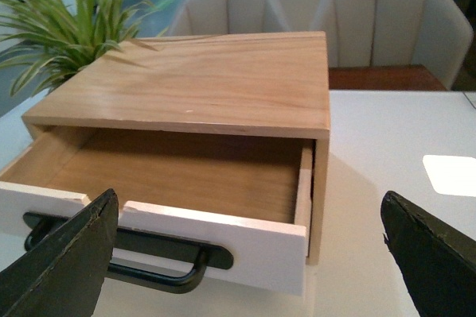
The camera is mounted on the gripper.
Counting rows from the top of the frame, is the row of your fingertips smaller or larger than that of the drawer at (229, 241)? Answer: The row number is smaller for the fingertips.
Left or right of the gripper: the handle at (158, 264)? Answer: Going by the photo, left.
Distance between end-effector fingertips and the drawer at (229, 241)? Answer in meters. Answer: 0.144 m in a straight line.
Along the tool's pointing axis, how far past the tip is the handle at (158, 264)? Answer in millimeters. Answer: 94 mm along the approach axis.
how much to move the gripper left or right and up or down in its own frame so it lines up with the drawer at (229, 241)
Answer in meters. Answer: The gripper should go 0.002 m to the left and 0.117 m down.
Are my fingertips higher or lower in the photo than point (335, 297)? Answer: The fingertips are higher in the photo.
